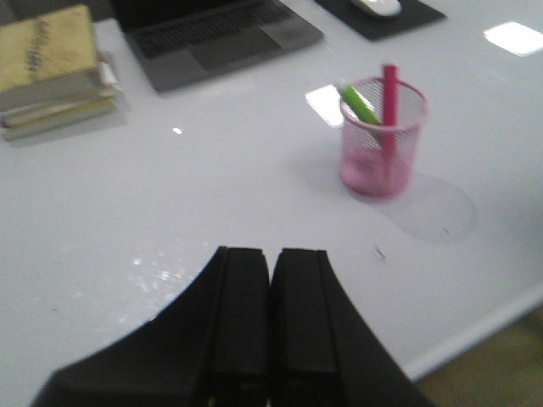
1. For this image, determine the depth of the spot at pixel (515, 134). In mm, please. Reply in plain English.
It's about 520 mm away.
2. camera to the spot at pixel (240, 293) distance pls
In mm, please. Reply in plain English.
93 mm.
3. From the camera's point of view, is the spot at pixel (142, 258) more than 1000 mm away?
No
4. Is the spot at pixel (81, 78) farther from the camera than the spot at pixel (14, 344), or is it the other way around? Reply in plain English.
That's the spot at pixel (81, 78).
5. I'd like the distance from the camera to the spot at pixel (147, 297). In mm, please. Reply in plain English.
The spot at pixel (147, 297) sits about 393 mm away.
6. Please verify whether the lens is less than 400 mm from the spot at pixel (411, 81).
No
